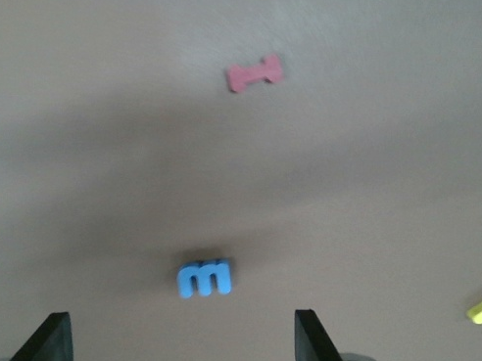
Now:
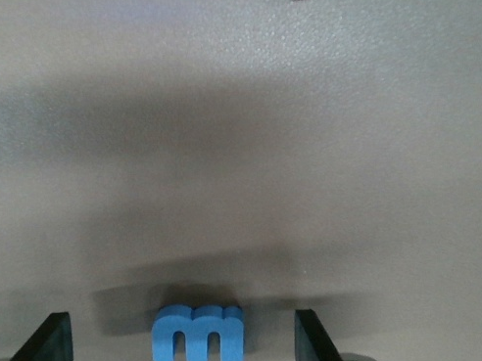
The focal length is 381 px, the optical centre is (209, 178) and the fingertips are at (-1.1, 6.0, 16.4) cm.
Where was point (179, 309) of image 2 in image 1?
[191, 264]
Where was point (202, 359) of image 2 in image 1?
[208, 290]
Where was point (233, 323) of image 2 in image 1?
[223, 266]
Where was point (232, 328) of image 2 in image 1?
[223, 269]
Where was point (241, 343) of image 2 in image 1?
[229, 277]
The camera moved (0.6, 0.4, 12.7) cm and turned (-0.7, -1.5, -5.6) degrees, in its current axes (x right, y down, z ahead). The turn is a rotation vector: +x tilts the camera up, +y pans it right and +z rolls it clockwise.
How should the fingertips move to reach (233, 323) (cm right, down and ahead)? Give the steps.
Same point in image 1: (223, 266)
Lens distortion: small
With the camera's turn undone = (223, 266) rotated by (0.7, 1.5, 5.6) degrees = (225, 263)
Shift in y = 263 - 323 = -60 px
Pixels from centre = 263 - 178 = 85 px
Depth = (focal length × move down - pixels from centre × move ahead) / shift = (381 × 0.4 - 85 × 12.7) / (-60) = (152.4 - 1079.5) / (-60) = -927.1 / (-60) = 15.5 cm
Right of the camera = (x - centre x) × depth / focal length = (233 - 209) × 15.5 / 381 = 1.0 cm
Down from the camera = (y - centre y) × depth / focal length = (323 - 178) × 15.5 / 381 = 5.9 cm
Offset = (right, down, depth) - fingertips = (1.0, 5.9, 15.5) - (-1.1, 6.0, 16.4) = (2.1, -0.1, -0.9) cm
Would closing now pinch that exact spot? maybe
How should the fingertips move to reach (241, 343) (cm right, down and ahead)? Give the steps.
Same point in image 1: (229, 277)
Lens distortion: small
With the camera's turn undone = (229, 277) rotated by (0.7, 1.5, 5.6) degrees = (229, 274)
Shift in y = 274 - 343 = -69 px
Pixels from centre = 274 - 178 = 96 px
Depth = (focal length × move down - pixels from centre × move ahead) / shift = (381 × 0.4 - 96 × 12.7) / (-69) = (152.4 - 1219.2) / (-69) = -1066.8 / (-69) = 15.5 cm
Right of the camera = (x - centre x) × depth / focal length = (241 - 209) × 15.5 / 381 = 1.3 cm
Down from the camera = (y - centre y) × depth / focal length = (343 - 178) × 15.5 / 381 = 6.7 cm
Offset = (right, down, depth) - fingertips = (1.3, 6.7, 15.5) - (-1.1, 6.0, 16.4) = (2.4, 0.7, -0.9) cm
Would closing now pinch that exact spot? maybe
